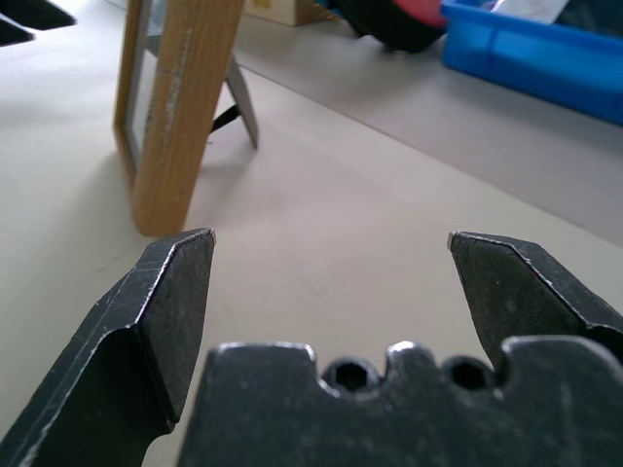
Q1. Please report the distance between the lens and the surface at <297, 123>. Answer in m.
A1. 0.32

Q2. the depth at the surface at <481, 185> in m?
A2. 0.26

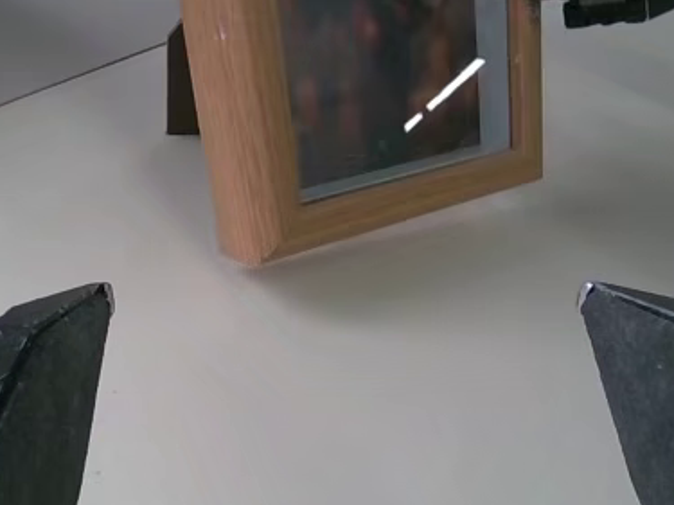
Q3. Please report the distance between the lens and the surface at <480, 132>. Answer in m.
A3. 0.27

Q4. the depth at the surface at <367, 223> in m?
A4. 0.25

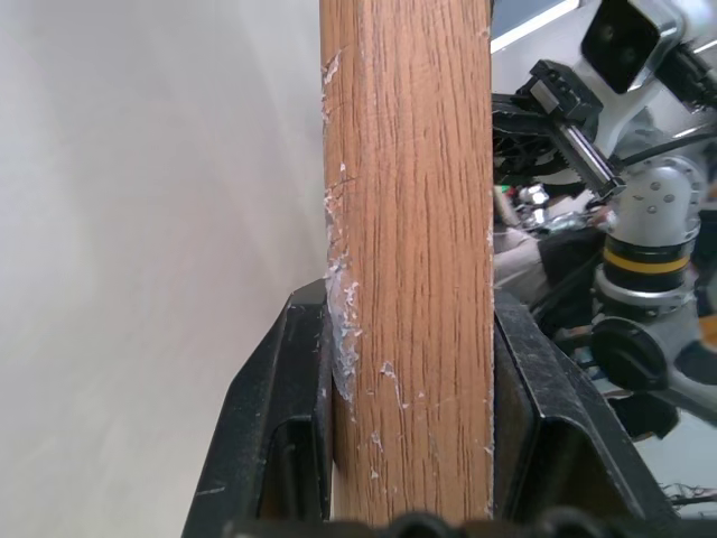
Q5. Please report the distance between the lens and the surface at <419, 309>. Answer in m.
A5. 0.07

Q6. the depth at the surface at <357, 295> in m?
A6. 0.07

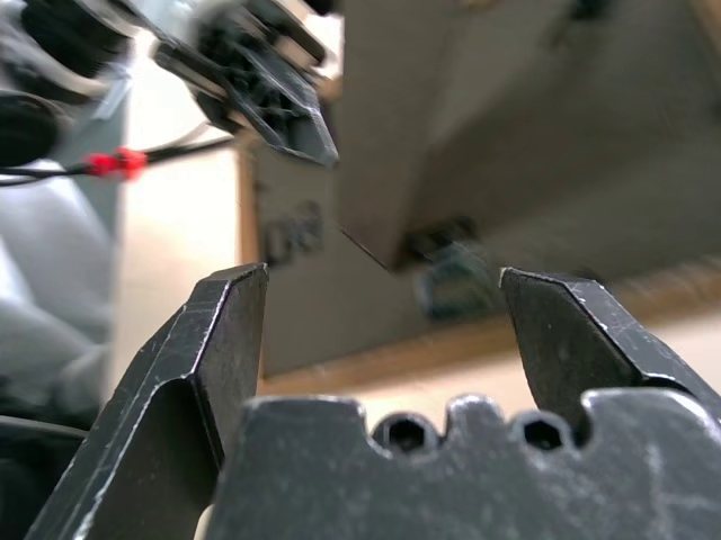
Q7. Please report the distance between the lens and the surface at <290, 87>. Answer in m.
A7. 0.19

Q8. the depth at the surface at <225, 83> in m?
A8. 0.19

